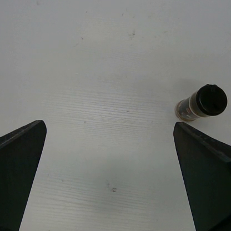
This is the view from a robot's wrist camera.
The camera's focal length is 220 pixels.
Does the black cap at (202, 104) appear on the left or right relative to the tool tip?

Right

How far does the arm still need to advance before the fingertips are even with the black cap at (202, 104)?

89 millimetres

